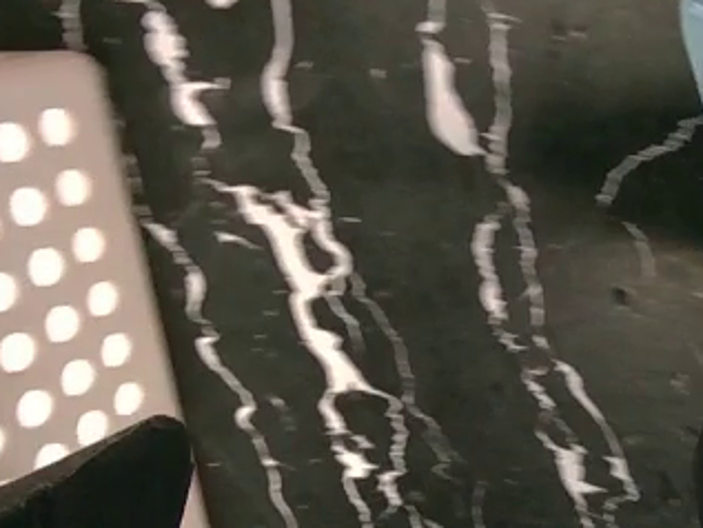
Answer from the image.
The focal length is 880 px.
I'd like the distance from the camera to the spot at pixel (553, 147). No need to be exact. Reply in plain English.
The distance from the camera to the spot at pixel (553, 147) is 20 cm.
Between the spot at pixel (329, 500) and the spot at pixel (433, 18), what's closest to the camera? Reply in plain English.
Of the spot at pixel (329, 500) and the spot at pixel (433, 18), the shallower in depth is the spot at pixel (433, 18).
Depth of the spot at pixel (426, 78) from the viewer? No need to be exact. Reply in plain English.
Measured from the camera, the spot at pixel (426, 78) is 20 cm away.
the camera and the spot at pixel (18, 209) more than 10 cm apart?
yes
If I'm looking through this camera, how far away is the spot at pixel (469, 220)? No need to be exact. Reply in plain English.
From the lens, the spot at pixel (469, 220) is about 21 cm away.
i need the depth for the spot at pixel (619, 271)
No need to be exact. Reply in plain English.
Measured from the camera, the spot at pixel (619, 271) is 20 cm away.
